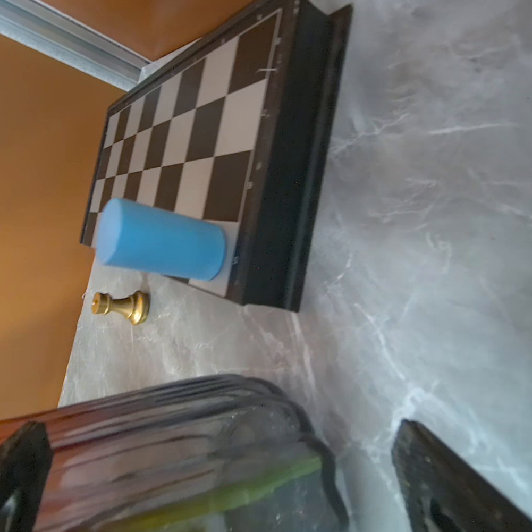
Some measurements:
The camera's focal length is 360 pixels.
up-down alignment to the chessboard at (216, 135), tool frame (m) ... up by 0.044
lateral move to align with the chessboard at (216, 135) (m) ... left by 0.005
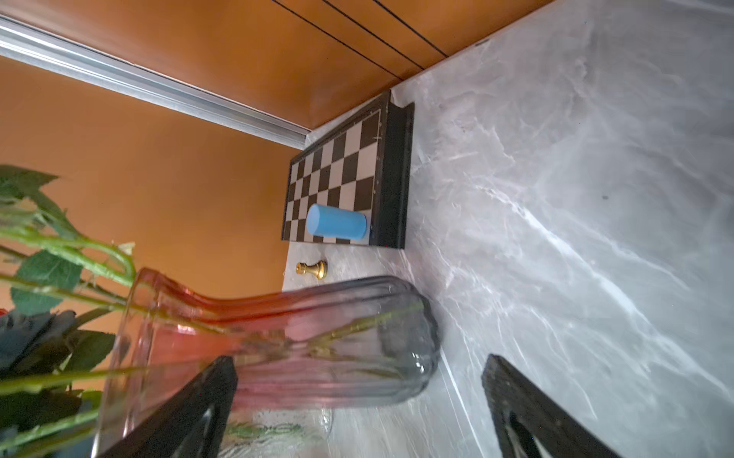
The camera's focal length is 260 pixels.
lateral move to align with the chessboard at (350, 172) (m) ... left by 0.013
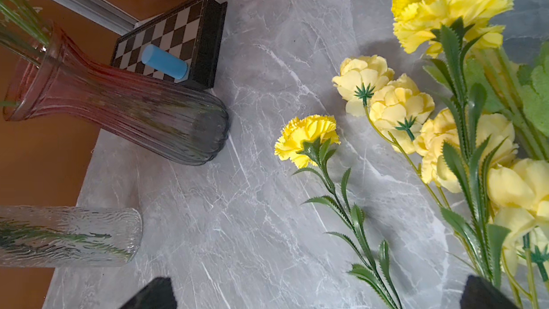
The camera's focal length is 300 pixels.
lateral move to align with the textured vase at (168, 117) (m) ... left by 0.186
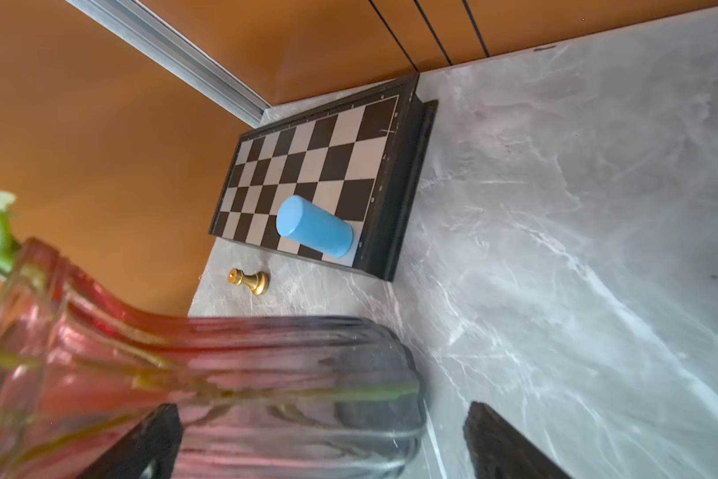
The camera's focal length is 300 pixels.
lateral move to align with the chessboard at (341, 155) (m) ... right by 0.016
